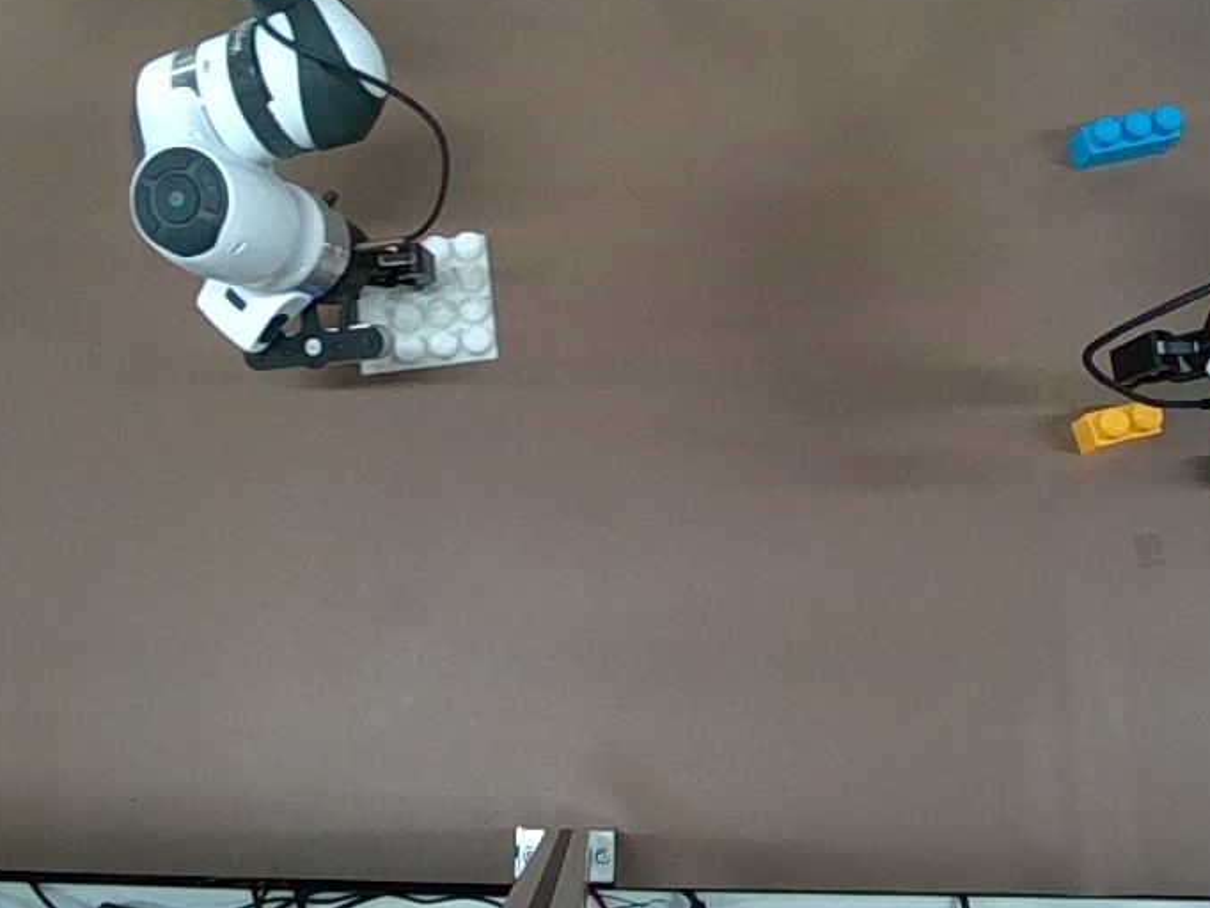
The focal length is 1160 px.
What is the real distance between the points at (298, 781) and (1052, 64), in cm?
101.1
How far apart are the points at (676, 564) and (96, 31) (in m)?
0.822
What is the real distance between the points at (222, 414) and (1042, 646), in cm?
77.4
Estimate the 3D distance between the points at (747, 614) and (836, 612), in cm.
7.9
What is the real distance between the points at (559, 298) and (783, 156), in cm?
27.5
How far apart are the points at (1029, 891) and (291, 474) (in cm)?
73.0
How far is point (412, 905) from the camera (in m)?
0.963
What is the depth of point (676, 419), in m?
1.090
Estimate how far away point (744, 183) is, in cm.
116.9
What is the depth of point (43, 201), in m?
1.164
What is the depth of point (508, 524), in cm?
105.8
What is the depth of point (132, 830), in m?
0.970
